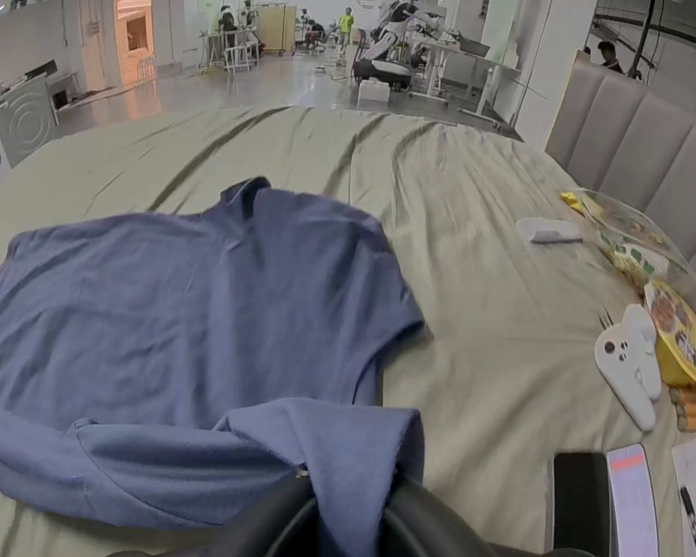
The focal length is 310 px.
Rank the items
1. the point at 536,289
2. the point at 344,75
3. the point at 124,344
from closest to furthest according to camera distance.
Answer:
1. the point at 124,344
2. the point at 536,289
3. the point at 344,75

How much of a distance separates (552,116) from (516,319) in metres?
2.586

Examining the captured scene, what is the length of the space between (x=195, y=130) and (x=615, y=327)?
900 millimetres

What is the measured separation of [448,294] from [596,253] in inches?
14.59

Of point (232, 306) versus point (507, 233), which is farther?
point (507, 233)

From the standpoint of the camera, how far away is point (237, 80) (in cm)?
380.4

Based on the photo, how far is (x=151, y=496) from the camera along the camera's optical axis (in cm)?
11.7

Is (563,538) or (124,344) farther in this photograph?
(124,344)

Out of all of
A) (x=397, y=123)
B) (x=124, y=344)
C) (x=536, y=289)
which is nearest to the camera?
(x=124, y=344)

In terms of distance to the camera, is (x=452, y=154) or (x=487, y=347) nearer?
(x=487, y=347)

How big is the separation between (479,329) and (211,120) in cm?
80.4

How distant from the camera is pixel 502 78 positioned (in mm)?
3047

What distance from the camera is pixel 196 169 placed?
0.496m

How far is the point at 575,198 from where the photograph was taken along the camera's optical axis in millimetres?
547

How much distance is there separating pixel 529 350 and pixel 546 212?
0.363 m

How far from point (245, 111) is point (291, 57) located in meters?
5.975

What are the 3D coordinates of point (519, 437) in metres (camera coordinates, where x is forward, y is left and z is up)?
(0.219, -0.154, -0.137)

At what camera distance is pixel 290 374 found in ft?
0.808

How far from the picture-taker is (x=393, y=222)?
415 millimetres

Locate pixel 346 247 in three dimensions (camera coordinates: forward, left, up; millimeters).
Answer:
(328, 2, 33)

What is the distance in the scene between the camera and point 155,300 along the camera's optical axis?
28.5cm

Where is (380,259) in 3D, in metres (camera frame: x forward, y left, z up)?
(0.328, -0.035, 0.021)

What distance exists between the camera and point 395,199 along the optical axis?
1.508 ft
